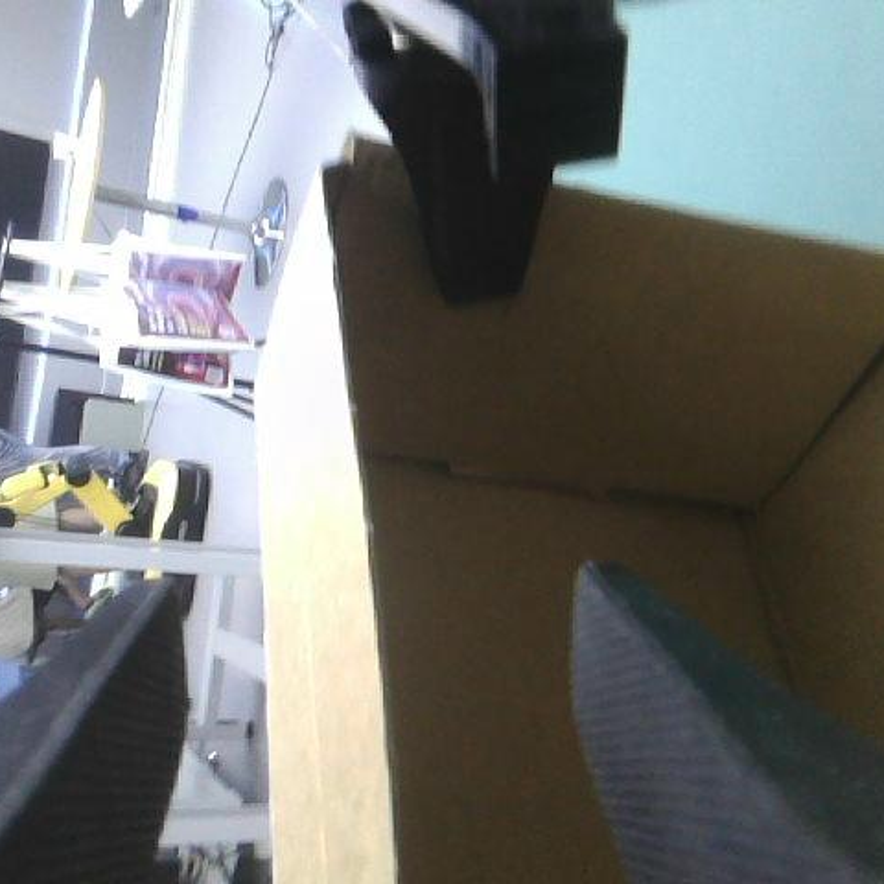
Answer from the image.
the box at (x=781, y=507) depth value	30.5 cm
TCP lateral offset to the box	right 13.8 cm
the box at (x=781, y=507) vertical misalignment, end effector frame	down 7.0 cm
